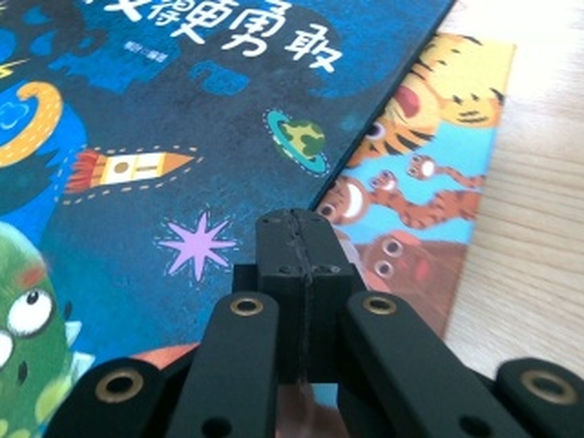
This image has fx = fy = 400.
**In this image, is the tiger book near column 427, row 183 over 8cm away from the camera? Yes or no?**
Yes

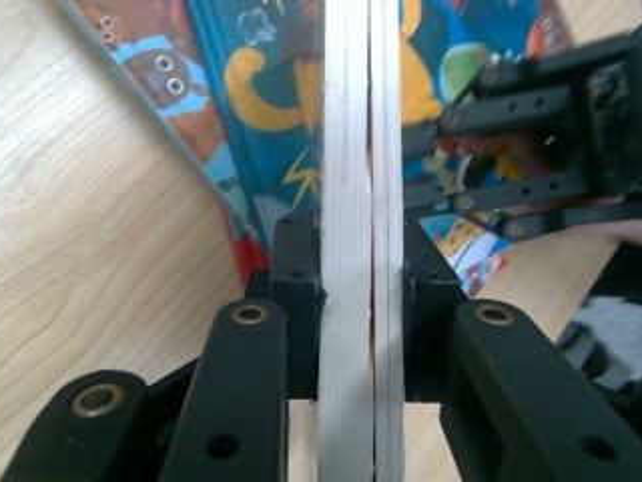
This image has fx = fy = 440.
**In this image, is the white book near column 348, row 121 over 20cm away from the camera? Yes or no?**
No

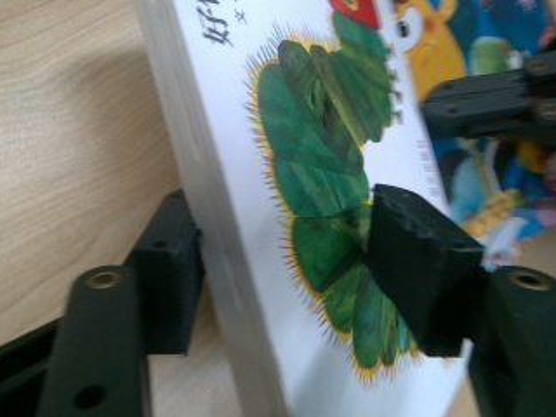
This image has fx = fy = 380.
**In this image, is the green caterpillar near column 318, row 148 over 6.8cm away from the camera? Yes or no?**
Yes

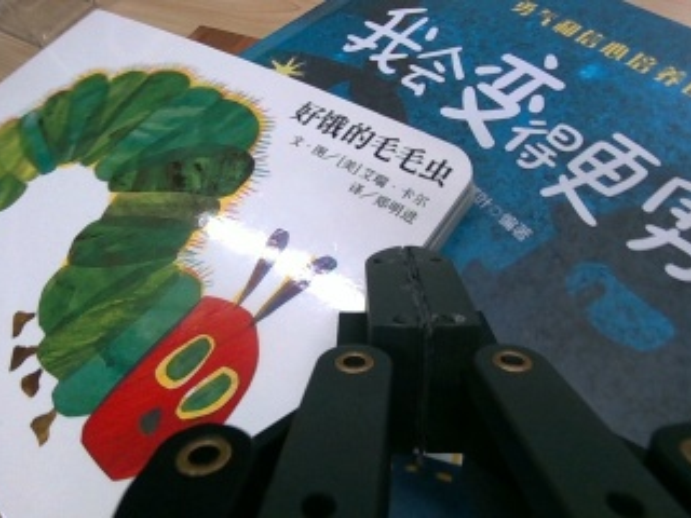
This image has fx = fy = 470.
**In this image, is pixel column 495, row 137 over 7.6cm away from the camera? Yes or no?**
Yes

